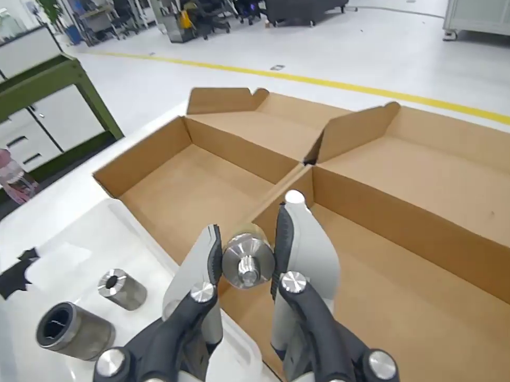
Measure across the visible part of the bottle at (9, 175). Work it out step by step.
Physical span ≈ 9.1 cm
Edge pixels: (0, 184), (20, 165)
Span in the image = √((20 − 0)² + (184 − 165)²) = 28 px
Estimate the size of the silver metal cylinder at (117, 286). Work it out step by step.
Physical span ≈ 6.0 cm
Edge pixels: (101, 277), (144, 301)
Span in the image = √((144 − 101)² + (301 − 277)²) = 49 px
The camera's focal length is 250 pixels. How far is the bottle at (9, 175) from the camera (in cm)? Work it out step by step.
Depth = focal length × physical span ÷ span in the image = 250 × 9.1 ÷ 28 = 81.2 cm
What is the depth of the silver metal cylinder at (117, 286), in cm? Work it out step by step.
Depth = focal length × physical span ÷ span in the image = 250 × 6.0 ÷ 49 = 30.6 cm
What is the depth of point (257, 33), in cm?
321.8
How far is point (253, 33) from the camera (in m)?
3.264
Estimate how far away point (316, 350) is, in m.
0.069
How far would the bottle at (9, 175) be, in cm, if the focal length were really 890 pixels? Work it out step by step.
Depth = focal length × physical span ÷ span in the image = 890 × 9.1 ÷ 28 = 289.2 cm
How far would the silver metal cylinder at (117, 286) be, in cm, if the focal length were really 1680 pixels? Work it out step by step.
Depth = focal length × physical span ÷ span in the image = 1680 × 6.0 ÷ 49 = 205.7 cm
